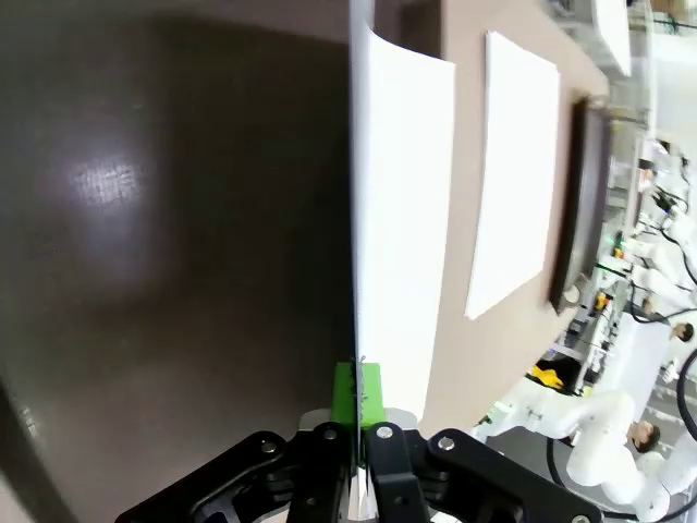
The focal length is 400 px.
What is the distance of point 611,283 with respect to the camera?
6.870ft

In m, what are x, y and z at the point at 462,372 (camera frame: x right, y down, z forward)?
(0.138, 0.129, 0.444)

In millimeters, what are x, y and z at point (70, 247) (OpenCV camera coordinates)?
(-112, -6, 132)

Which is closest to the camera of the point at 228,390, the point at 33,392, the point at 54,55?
the point at 54,55

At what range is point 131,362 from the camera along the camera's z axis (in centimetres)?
16.3

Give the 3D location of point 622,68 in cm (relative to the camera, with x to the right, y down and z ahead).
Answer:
(89.1, -63.1, 93.0)

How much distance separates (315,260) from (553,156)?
1.425 ft

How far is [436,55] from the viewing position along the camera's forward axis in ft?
0.739

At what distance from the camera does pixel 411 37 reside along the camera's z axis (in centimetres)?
22.5

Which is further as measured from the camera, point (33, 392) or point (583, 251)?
point (583, 251)

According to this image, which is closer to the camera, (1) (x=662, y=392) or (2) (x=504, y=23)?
(2) (x=504, y=23)

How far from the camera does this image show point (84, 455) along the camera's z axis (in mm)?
150

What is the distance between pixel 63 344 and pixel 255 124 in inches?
5.35

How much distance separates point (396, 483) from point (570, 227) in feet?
1.996

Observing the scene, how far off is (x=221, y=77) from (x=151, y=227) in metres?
0.074

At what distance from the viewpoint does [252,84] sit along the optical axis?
17.1cm

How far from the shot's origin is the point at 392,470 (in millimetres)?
87

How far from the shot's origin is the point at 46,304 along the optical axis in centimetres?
12.9

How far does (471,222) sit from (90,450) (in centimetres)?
34.7

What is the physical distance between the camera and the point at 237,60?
0.529 feet

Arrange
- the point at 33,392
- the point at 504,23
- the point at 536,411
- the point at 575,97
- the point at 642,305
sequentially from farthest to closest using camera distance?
1. the point at 642,305
2. the point at 536,411
3. the point at 575,97
4. the point at 504,23
5. the point at 33,392

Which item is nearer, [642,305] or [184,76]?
[184,76]

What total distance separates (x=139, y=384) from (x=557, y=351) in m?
2.709
